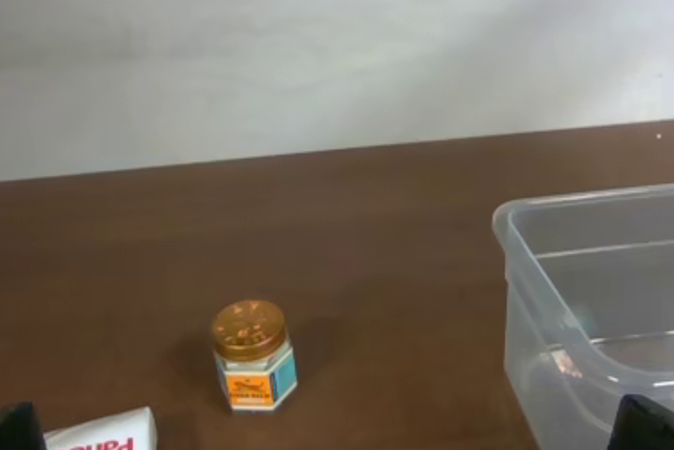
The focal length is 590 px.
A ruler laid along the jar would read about 6 cm.
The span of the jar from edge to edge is 4 cm.
